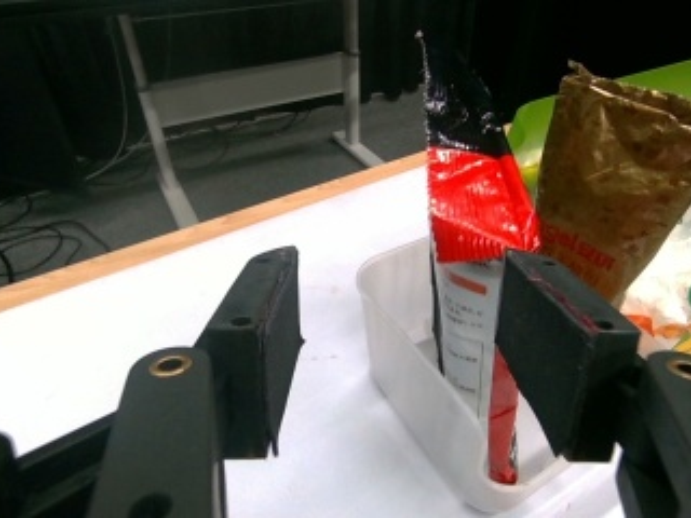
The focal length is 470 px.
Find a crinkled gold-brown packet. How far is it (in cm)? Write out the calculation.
Pixel: (635, 141)
Edge pixels: (545, 146), (680, 213)
Apparent span = √((680 - 545)² + (213 - 146)²) = 151 px
Physical span ≈ 7.8 cm
Distance from the camera = focal length · physical span / apparent span = 470 · 7.8 / 151 = 24.3 cm
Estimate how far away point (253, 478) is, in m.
0.28
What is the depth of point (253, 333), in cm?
7.1
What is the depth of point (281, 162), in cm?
187.1
